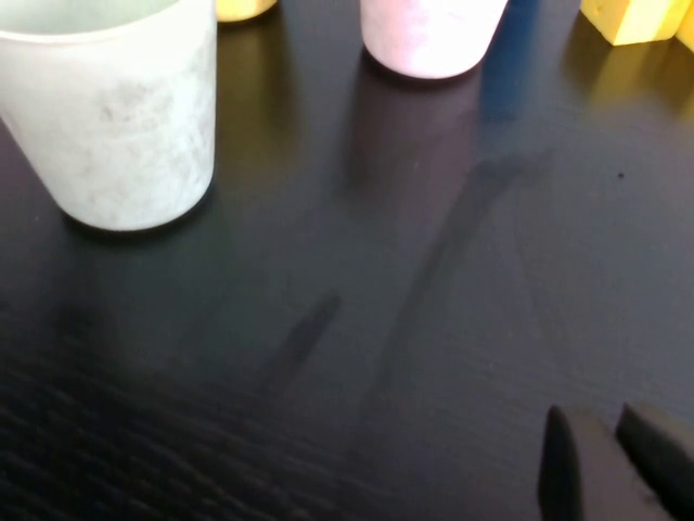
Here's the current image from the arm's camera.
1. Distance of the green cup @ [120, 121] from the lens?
198 millimeters.
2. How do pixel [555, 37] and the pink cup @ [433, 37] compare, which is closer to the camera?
The pink cup @ [433, 37].
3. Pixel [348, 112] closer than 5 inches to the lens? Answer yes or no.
No.
